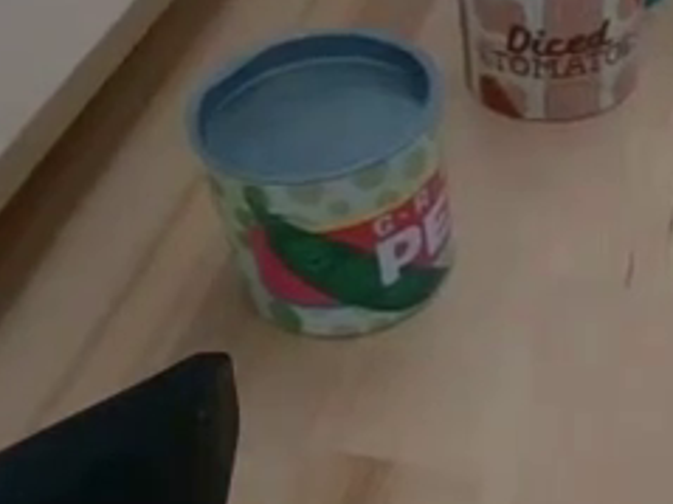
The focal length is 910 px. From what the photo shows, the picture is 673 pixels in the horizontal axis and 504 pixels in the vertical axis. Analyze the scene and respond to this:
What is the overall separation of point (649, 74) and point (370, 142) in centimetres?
13.7

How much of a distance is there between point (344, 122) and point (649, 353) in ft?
0.331

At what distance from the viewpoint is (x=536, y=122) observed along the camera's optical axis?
12.10 inches

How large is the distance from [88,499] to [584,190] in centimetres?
22.9

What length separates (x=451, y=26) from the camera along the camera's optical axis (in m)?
0.357

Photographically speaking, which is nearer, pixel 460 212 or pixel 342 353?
pixel 342 353

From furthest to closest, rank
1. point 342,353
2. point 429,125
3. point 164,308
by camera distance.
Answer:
point 164,308, point 342,353, point 429,125

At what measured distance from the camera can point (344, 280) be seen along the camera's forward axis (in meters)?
0.241

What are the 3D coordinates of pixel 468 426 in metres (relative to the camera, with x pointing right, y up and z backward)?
(0.034, -0.044, -0.228)

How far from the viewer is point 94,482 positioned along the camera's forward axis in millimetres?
77

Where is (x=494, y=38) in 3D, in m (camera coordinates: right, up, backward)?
(0.052, 0.070, -0.295)

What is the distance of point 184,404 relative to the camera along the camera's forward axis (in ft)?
0.307

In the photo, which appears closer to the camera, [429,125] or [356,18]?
[429,125]

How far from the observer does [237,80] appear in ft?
0.831

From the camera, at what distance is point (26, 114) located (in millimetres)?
278

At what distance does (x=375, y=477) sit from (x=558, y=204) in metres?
0.106

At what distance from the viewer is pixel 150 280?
0.937 feet

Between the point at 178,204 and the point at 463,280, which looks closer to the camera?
the point at 463,280

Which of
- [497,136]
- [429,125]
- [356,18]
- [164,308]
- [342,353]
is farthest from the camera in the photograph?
[356,18]

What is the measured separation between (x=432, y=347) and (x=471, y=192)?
62mm

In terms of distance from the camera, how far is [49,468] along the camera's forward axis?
0.257 ft

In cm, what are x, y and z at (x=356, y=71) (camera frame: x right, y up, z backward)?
(0.6, 5.0, -25.5)

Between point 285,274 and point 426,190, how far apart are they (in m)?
0.043
